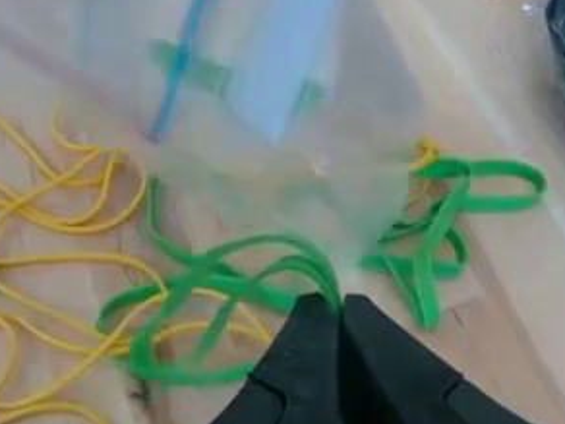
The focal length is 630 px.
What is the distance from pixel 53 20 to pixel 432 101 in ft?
0.556

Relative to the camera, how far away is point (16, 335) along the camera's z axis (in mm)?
204

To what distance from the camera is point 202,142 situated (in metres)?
0.250

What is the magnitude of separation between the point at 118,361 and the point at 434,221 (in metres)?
0.124

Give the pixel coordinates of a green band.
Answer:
(289, 289)

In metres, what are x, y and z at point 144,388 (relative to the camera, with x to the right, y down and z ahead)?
(-0.044, 0.056, 0.199)

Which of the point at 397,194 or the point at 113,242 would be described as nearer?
the point at 113,242

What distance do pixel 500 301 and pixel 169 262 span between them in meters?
0.120

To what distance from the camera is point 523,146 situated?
26.8cm

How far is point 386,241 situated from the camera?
23.5cm

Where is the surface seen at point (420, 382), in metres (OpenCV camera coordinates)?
(0.016, 0.020, 0.074)

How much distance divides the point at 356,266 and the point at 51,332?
108mm

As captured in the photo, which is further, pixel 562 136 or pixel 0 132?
pixel 562 136

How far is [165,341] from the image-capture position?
0.208 m

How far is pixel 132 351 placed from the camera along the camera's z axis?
204mm

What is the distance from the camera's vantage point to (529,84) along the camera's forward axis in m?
0.287

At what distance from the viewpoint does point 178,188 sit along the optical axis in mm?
239

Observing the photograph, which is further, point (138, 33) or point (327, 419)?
point (138, 33)
